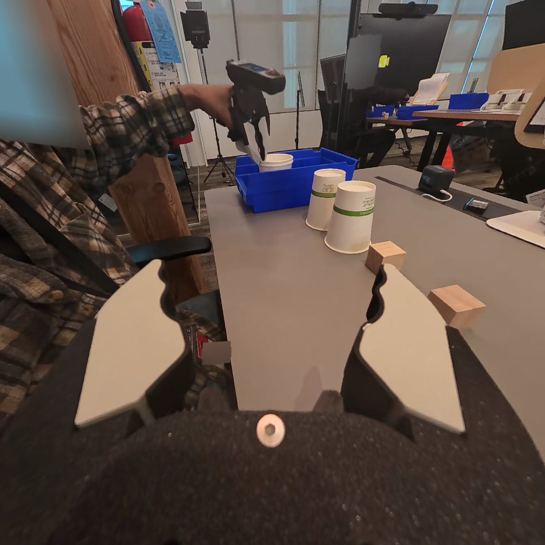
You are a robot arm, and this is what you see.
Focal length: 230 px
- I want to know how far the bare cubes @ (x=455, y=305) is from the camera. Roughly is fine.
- approx. 26 centimetres
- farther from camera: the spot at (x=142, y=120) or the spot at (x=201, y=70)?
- the spot at (x=201, y=70)
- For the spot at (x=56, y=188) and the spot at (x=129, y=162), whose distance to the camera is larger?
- the spot at (x=129, y=162)
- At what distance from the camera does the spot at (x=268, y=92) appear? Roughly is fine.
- approx. 41 centimetres
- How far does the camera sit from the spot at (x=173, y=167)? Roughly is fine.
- approx. 222 centimetres
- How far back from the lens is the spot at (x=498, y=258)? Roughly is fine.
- approx. 39 centimetres
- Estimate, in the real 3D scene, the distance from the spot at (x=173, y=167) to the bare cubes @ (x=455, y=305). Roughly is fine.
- approx. 252 centimetres
